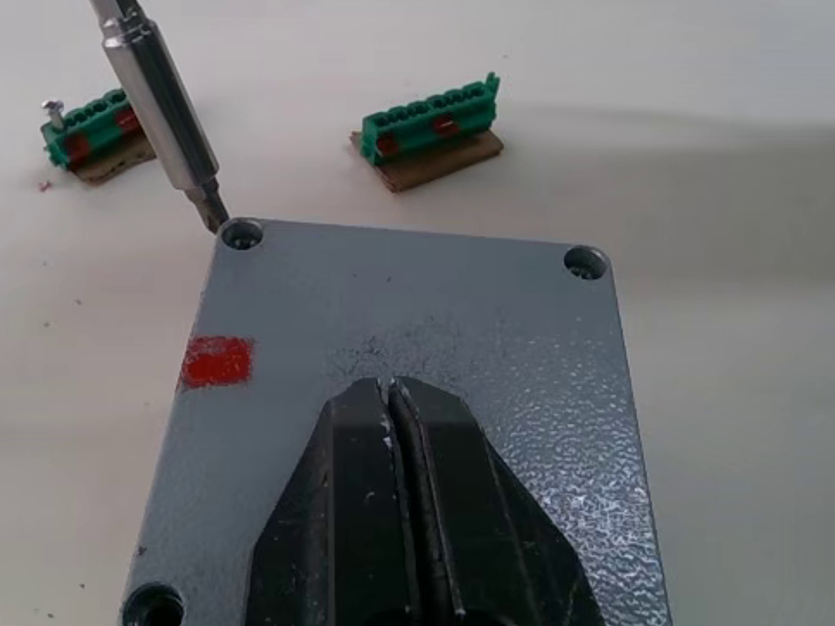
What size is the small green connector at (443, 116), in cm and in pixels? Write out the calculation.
Actual size ≈ 4.1 cm
Edge pixels: (362, 145), (494, 99)
Size in pixels = √((494 − 362)² + (145 − 99)²) = 140 px
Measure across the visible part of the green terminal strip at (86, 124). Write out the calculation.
Actual size ≈ 1.4 cm
Edge pixels: (78, 107), (100, 152)
Size in pixels = √((100 − 78)² + (152 − 107)²) = 50 px
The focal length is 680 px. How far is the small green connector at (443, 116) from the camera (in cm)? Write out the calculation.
Distance = focal length × actual size ÷ size in pixels = 680 × 4.1 ÷ 140 = 19.9 cm
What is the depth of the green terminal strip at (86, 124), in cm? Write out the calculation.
Distance = focal length × actual size ÷ size in pixels = 680 × 1.4 ÷ 50 = 19.0 cm
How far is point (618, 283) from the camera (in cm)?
17.0
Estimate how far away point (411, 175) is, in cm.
19.4
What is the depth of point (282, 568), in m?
0.064
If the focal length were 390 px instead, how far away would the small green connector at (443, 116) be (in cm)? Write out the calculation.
Distance = focal length × actual size ÷ size in pixels = 390 × 4.1 ÷ 140 = 11.4 cm
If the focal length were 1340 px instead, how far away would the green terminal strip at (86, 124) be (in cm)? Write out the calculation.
Distance = focal length × actual size ÷ size in pixels = 1340 × 1.4 ÷ 50 = 37.5 cm
